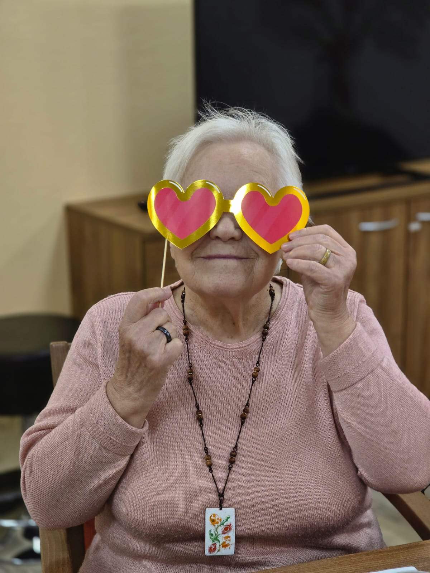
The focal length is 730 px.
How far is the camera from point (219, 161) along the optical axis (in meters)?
1.33

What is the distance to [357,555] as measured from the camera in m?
1.12

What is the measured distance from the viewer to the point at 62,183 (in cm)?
297

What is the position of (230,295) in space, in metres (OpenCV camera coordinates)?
(0.03, 0.02, 1.29)

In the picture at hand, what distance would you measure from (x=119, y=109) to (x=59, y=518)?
6.84 feet

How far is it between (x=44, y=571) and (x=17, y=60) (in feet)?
6.71

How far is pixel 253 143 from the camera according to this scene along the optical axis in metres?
1.37

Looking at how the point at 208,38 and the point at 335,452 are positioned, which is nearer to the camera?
the point at 335,452

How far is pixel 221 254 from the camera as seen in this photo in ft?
4.23

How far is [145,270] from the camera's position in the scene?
258cm

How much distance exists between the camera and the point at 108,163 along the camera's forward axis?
10.0 feet

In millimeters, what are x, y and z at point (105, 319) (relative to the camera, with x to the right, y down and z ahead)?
(-208, 64, 1392)

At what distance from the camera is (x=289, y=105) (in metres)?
3.01

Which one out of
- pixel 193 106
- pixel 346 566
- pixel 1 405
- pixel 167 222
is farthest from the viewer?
pixel 193 106

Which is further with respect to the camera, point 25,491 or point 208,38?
point 208,38

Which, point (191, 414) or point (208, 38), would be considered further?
point (208, 38)

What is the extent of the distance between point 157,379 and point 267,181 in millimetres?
415

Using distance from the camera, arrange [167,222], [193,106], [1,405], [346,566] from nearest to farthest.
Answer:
[346,566], [167,222], [1,405], [193,106]

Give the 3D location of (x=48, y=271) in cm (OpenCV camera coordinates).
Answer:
(-69, -6, 303)

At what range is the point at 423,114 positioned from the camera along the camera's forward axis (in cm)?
344

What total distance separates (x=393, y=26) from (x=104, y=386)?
2574mm

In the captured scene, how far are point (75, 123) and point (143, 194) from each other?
429 millimetres

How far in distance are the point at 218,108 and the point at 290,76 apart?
44 centimetres
